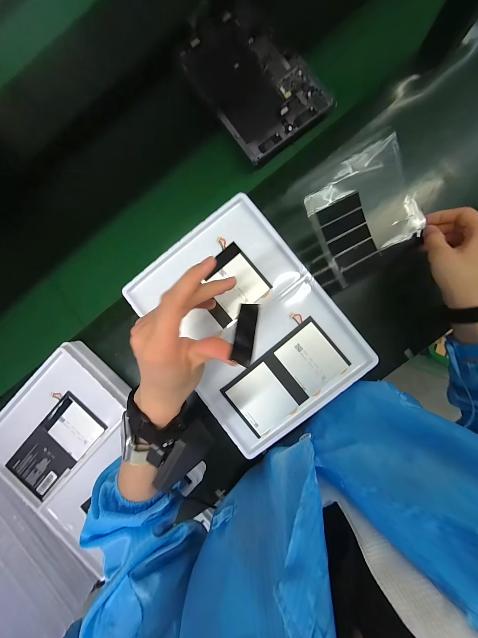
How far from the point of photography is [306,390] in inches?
13.36

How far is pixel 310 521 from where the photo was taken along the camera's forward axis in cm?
18.6

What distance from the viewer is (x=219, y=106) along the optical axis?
1.320ft

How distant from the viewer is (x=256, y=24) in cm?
38.6

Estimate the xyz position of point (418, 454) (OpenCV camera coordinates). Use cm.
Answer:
(18.2, 13.6, 23.4)

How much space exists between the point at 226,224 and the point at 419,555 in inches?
15.13

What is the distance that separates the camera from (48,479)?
0.393 metres

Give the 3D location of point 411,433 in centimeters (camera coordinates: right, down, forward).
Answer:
(18.7, 12.4, 25.1)

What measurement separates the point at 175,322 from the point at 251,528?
0.795 feet

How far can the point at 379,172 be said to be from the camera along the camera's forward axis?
37.2 cm

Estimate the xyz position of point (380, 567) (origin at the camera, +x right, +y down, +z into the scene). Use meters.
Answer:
(0.101, 0.177, 0.165)

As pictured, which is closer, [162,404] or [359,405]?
[162,404]

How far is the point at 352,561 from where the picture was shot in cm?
17.4

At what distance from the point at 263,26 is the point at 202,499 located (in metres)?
0.804

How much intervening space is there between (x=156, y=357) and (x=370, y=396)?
28.8 cm

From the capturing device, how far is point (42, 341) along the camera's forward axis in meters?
0.445

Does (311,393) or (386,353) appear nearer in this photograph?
(311,393)

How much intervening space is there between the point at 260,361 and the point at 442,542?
0.765 ft

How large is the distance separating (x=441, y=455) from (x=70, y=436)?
0.510 metres

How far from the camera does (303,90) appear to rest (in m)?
0.379

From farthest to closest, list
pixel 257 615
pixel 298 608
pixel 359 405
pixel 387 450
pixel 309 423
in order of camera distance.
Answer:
pixel 309 423
pixel 359 405
pixel 387 450
pixel 257 615
pixel 298 608

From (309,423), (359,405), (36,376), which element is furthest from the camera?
(36,376)
